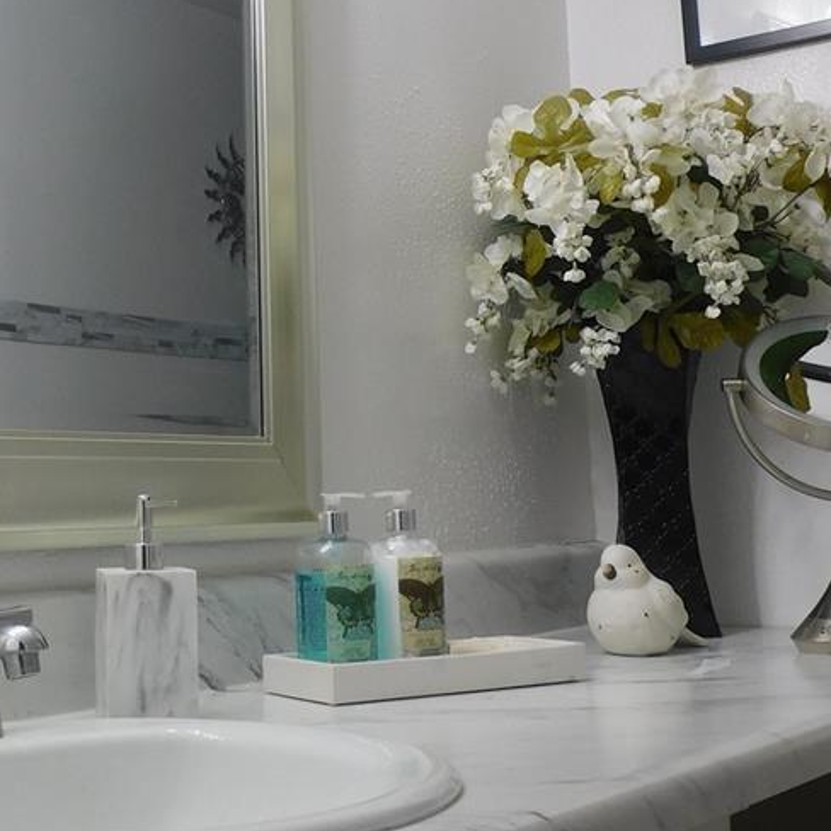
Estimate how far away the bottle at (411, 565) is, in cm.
156.8
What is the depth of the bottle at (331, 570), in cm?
152.8
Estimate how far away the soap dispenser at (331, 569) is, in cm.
152.8
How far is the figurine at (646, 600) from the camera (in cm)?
186.5
